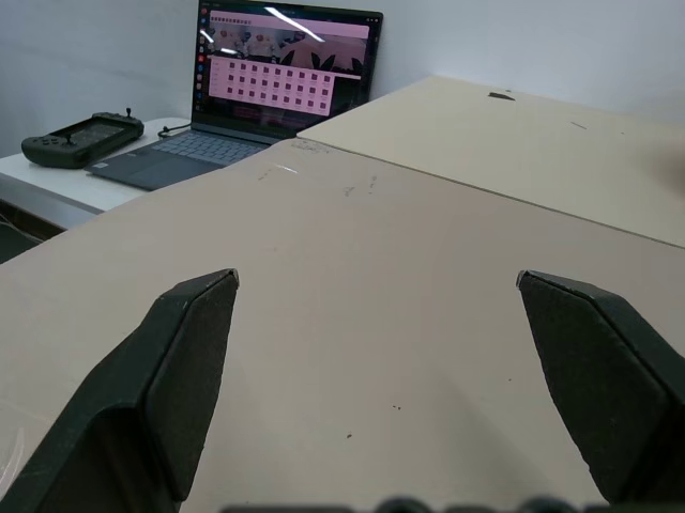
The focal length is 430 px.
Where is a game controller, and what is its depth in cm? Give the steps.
Pixel: (80, 138)
Endpoints: (31, 161), (141, 122)
Span in pixels = √((141 − 31)² + (161 − 122)²) = 117 px
Real span ≈ 17.8 cm
Depth = focal length × real span / span in pixels = 430 × 17.8 / 117 = 65.4 cm
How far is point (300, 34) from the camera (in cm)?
68.1
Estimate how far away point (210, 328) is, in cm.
8.2
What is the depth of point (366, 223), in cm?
24.2
